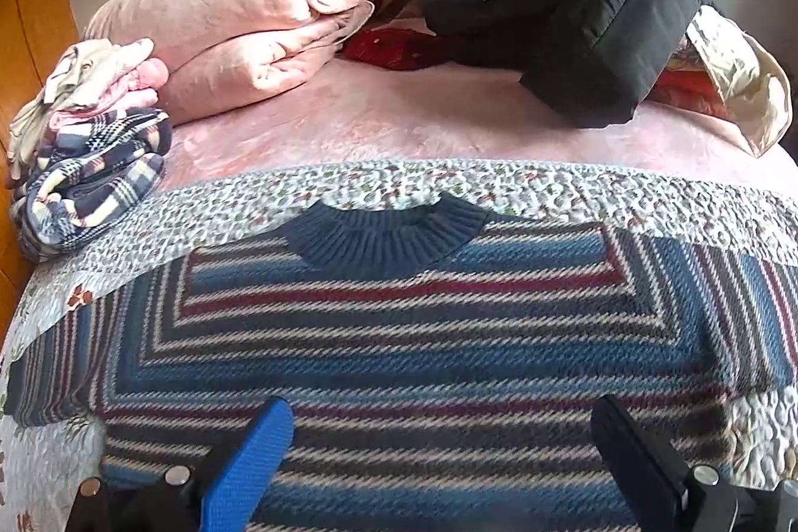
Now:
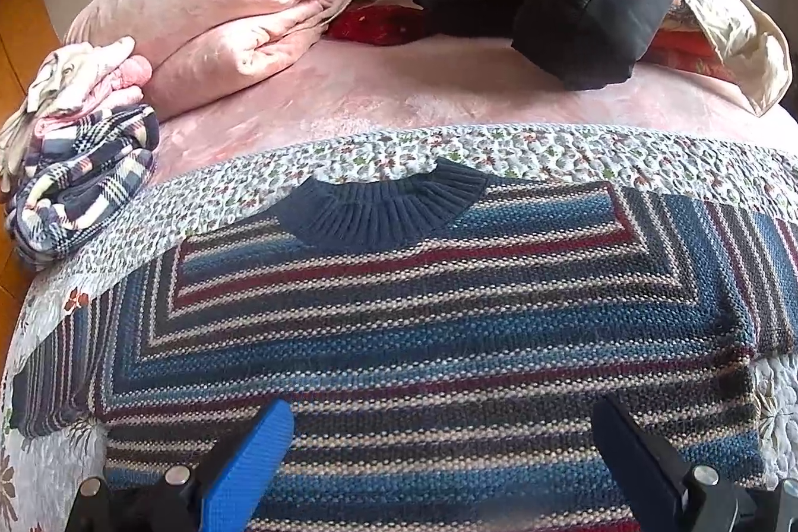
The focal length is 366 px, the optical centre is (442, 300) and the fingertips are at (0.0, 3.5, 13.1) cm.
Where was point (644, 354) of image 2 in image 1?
[624, 390]
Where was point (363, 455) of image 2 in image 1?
[357, 469]
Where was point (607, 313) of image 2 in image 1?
[592, 350]
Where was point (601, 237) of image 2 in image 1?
[591, 277]
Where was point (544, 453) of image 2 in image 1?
[526, 476]
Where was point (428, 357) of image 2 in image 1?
[422, 382]
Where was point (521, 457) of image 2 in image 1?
[504, 479]
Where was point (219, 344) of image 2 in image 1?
[223, 355]
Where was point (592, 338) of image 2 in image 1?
[576, 373]
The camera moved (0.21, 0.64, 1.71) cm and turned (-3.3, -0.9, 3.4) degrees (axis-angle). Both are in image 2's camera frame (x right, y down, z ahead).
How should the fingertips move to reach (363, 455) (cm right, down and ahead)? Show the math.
In image 1: (357, 469)
Lens distortion: too large to triangulate
Depth by eye: about 19.6 cm
Right of the camera: about -4.6 cm
Down from the camera: about 9.0 cm
From the fingertips = (right, down, depth) - fingertips = (-4.6, 9.0, 19.6) - (0.0, 3.5, 13.1) = (-4.6, 5.5, 6.5) cm
Would closing now pinch that exact spot? no
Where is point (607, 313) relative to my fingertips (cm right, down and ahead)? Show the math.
In image 1: (592, 350)
Lens distortion: small
Without the rotation = (592, 350) rotated by (3.3, 0.9, -3.4) degrees = (600, 320)
Shift in x = 600 - 607 = -7 px, too small to triangulate
Depth by eye: about 23.0 cm
Right of the camera: about 11.2 cm
Down from the camera: about 0.9 cm
From the fingertips = (right, down, depth) - fingertips = (11.2, 0.9, 23.0) - (0.0, 3.5, 13.1) = (11.2, -2.6, 9.9) cm
Would closing now pinch that exact spot? no
